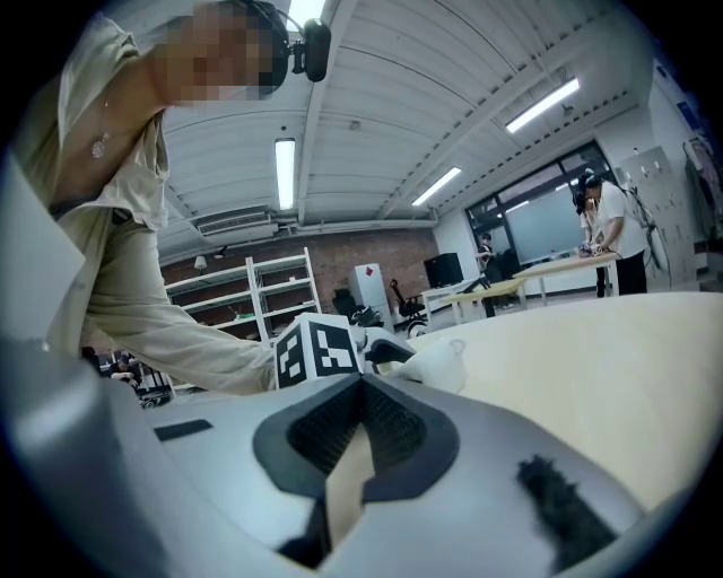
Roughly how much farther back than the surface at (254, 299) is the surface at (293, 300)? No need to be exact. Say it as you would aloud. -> seventy-six centimetres
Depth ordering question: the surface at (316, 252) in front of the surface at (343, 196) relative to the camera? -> nope
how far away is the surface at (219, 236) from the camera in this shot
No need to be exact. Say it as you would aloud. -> two hundred forty-eight centimetres
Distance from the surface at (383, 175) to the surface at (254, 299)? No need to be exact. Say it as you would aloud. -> three hundred five centimetres
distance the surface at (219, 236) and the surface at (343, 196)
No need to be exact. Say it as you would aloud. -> two hundred forty-three centimetres
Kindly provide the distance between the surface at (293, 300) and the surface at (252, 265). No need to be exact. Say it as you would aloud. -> one hundred four centimetres
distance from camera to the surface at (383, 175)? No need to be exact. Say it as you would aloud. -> two hundred sixty-nine centimetres
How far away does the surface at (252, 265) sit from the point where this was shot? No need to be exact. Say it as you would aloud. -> two hundred fifty-three centimetres
